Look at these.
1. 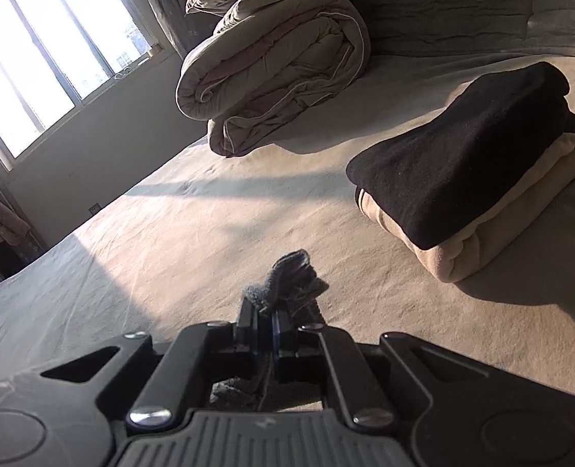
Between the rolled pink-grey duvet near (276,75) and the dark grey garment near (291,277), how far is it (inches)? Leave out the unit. 32.4
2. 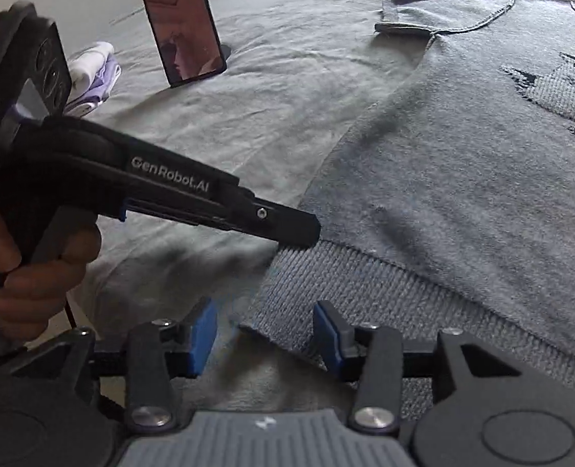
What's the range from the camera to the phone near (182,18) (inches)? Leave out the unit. 14.6
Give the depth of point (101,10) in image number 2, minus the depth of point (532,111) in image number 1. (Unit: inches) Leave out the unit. 41.5
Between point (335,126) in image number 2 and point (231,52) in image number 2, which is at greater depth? point (231,52) in image number 2
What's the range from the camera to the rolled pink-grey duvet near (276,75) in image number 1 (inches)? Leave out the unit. 33.5
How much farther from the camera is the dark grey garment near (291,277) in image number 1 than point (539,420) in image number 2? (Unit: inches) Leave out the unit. 3.1
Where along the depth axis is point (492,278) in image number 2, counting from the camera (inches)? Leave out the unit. 6.3
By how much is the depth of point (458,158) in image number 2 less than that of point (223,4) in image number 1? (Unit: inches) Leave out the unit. 33.7
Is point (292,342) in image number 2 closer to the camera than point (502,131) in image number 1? yes
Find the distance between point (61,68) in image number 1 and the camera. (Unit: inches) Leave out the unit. 80.7
